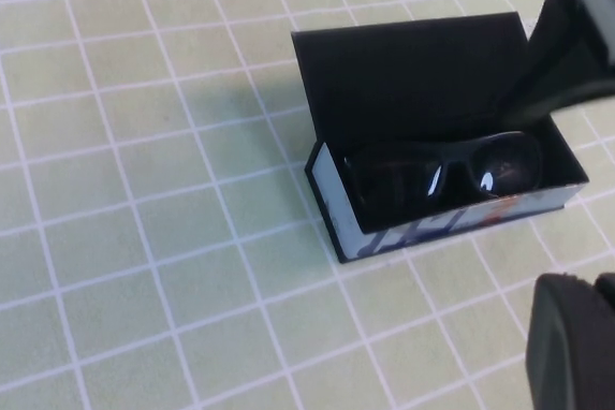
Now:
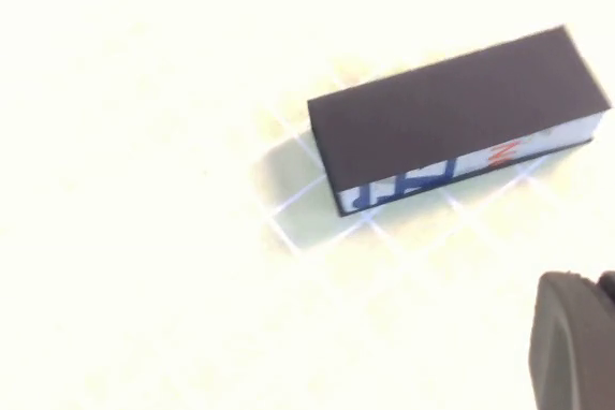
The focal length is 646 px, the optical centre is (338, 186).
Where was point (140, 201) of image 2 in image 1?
[87, 116]
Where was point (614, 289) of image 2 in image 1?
on the gripper
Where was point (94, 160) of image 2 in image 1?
[55, 59]
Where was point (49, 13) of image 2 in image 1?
out of view
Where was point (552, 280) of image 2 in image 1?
on the gripper
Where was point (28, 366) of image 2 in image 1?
out of view
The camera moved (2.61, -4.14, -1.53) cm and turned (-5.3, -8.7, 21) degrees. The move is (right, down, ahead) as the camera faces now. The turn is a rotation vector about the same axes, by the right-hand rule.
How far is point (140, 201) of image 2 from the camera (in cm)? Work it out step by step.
Same point in image 1: (87, 116)
Lens distortion: small
With the camera's turn undone = (87, 116) rotated by (5.3, 8.7, -21) degrees = (173, 135)
Shift in y = 135 - 201 = -66 px
Pixels from centre = 135 - 186 = -51 px
Depth = (focal length * move down - pixels from centre * move ahead) / shift = (646 * (-4.14) - (-51) * (-1.53)) / (-66) = (-2674.44 - 78.03) / (-66) = -2752.47 / (-66) = 41.7 cm
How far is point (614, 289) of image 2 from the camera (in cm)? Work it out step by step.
Same point in image 1: it moves with the camera, so can't triangulate
Estimated depth ≈ 10.4 cm
